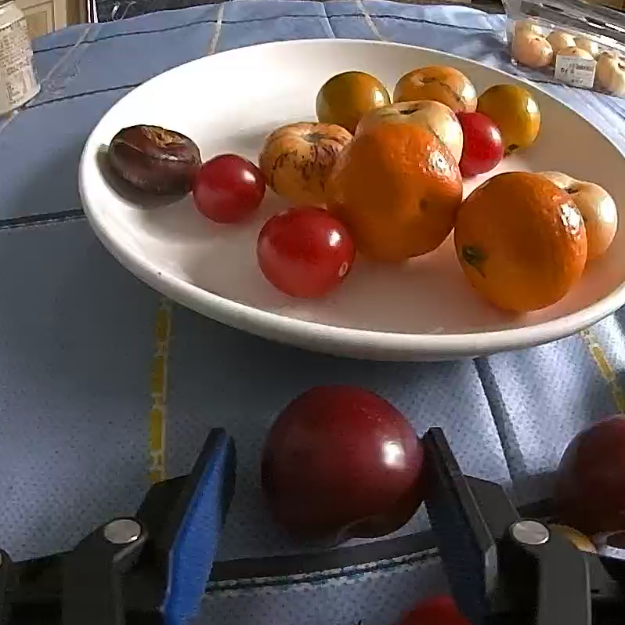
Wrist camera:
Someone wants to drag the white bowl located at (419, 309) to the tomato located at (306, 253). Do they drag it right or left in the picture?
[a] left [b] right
a
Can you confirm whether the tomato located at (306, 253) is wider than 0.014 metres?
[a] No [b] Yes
b
